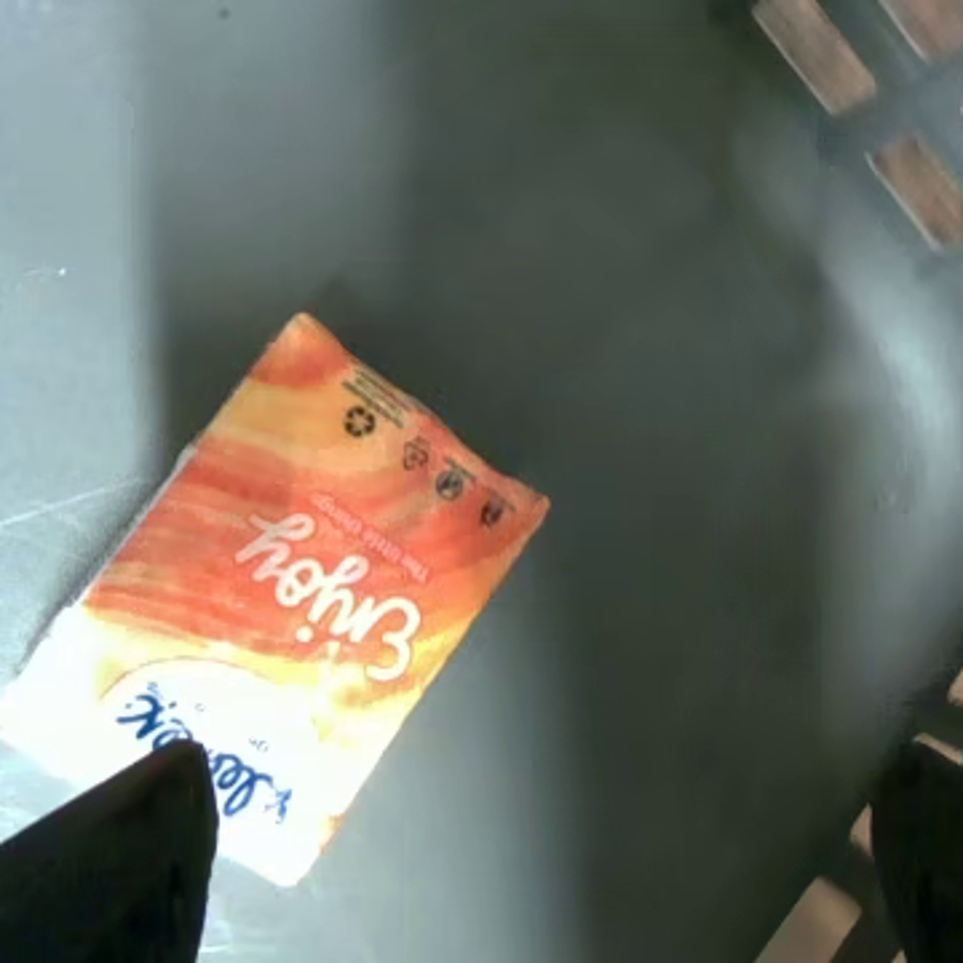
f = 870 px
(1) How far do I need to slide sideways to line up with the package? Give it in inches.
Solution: 1.7 inches left
